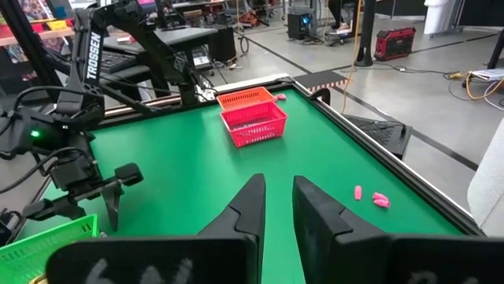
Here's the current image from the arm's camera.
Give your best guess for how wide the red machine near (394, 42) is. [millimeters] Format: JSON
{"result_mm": 510}
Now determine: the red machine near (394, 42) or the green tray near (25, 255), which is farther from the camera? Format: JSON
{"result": "red machine"}
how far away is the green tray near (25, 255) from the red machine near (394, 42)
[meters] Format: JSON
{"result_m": 4.027}
